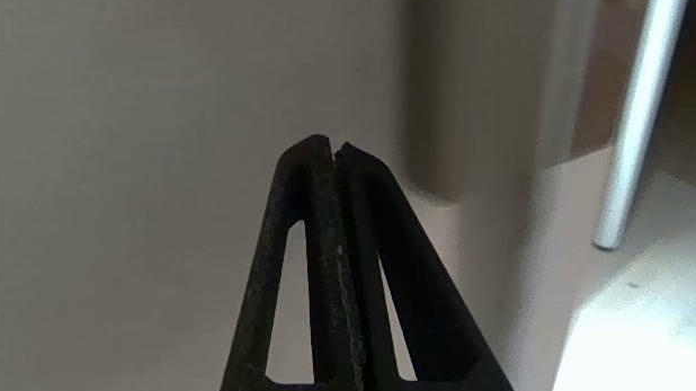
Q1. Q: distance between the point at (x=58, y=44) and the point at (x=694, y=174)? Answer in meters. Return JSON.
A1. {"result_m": 1.55}

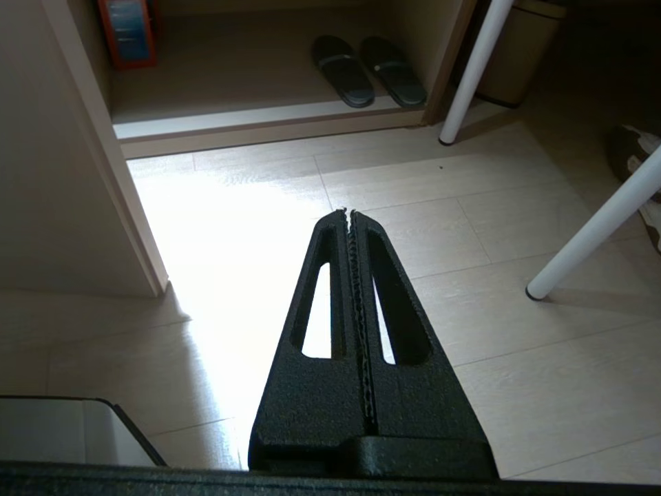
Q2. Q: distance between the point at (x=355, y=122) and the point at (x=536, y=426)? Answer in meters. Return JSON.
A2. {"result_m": 0.80}

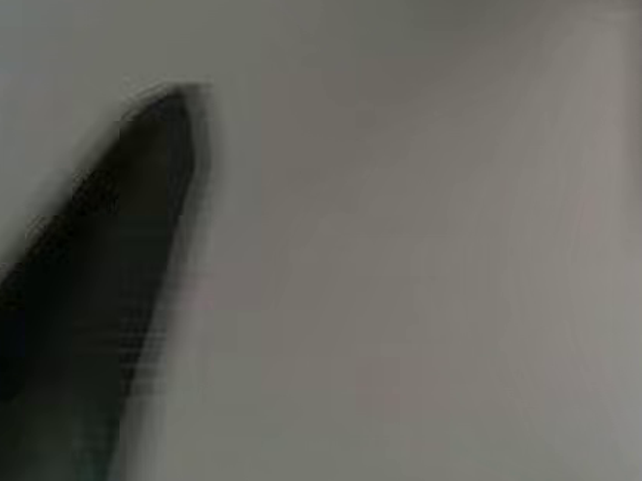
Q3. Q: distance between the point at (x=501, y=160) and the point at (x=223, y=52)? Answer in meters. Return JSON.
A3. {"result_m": 0.10}

